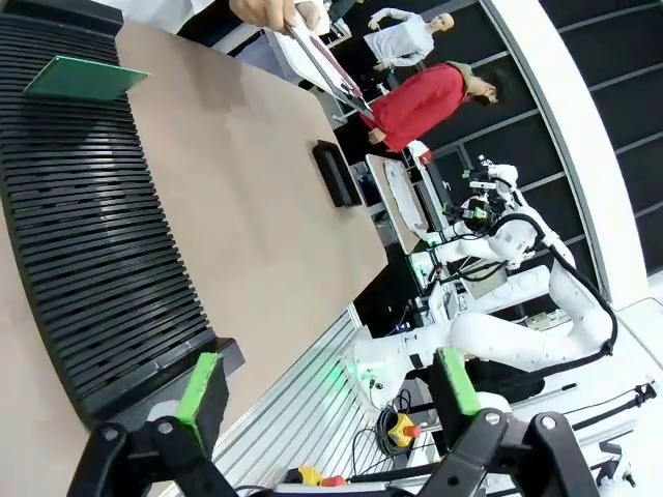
The distance from the camera to the spot at pixel (265,183) comes out to 66 centimeters.
For the spot at pixel (45,420) versus the PCB at (86,79), the deeper object is the PCB at (86,79).
Of the rack at (94,238) and the spot at pixel (511,66), the lower depth value goes to the rack at (94,238).
The vector from the PCB at (86,79) to the rack at (94,238) has a length of 16 centimeters.
The spot at pixel (254,371) has a depth from the camera of 45 centimeters.
Looking at the spot at pixel (373,137) and the spot at pixel (275,439), what sits nearer the lens is the spot at pixel (275,439).
